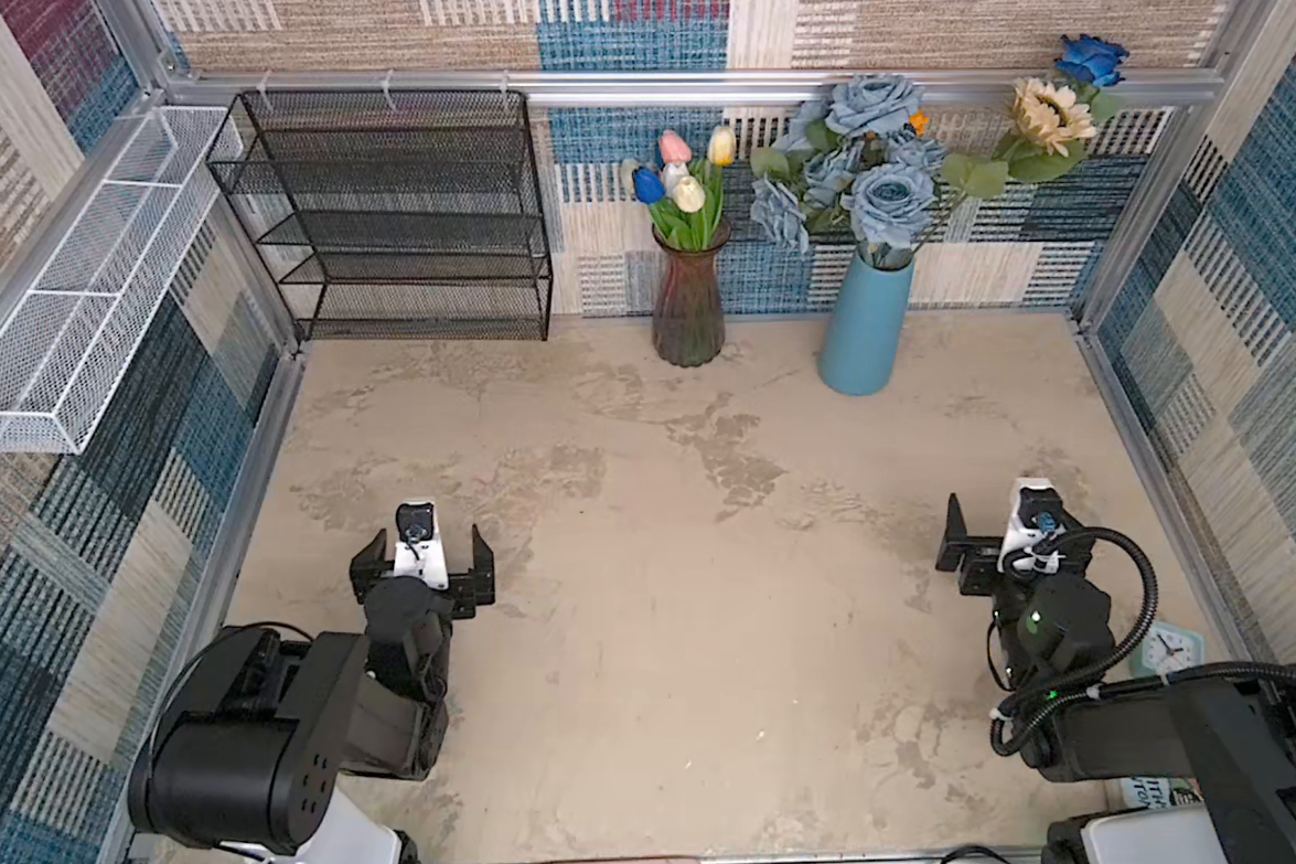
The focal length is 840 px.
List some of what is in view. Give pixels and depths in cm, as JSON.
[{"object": "black wire shelf rack", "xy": [421, 212], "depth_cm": 113.1}]
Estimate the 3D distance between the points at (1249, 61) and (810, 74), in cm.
49.4
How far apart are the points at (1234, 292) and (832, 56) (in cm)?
54.8
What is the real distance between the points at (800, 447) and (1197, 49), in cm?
65.7
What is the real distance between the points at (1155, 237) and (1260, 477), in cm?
36.5
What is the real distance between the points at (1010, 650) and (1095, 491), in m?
0.401
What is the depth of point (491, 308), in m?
1.253
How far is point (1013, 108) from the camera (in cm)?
85.4
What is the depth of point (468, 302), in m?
1.253
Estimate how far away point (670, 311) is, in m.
1.112
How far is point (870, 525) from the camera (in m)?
1.016
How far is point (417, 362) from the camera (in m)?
1.194
